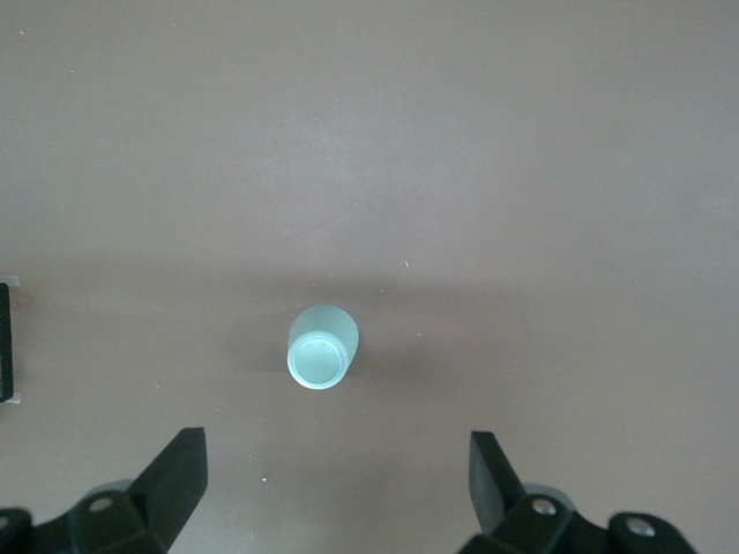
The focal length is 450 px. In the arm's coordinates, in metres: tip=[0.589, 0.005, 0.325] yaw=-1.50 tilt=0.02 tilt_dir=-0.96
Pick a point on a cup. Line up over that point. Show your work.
Cup: pixel (321, 349)
Where the gripper would land: (353, 302)
Gap right in the picture ≈ -0.028 m
Gap up in the picture ≈ -0.029 m
Picture right, in the arm's axes = (cos(yaw), sin(yaw)) = (cos(-1.50), sin(-1.50)) = (0.071, -0.997)
Picture up, in the arm's axes = (-sin(yaw), cos(yaw)) = (0.997, 0.071)
Move = gap right · picture right + gap up · picture up = -0.028 · (0.071, -0.997) + (-0.029) · (0.997, 0.071) = (-0.031, 0.026) m
Target = tip + move = (0.589, 0.005) + (-0.031, 0.026) = (0.558, 0.031) m
Length of the move = √((-0.031)² + 0.026²) = 0.040 m
Lined up before moving (within 0.02 m)? 0.040 ≥ 0.02, so no
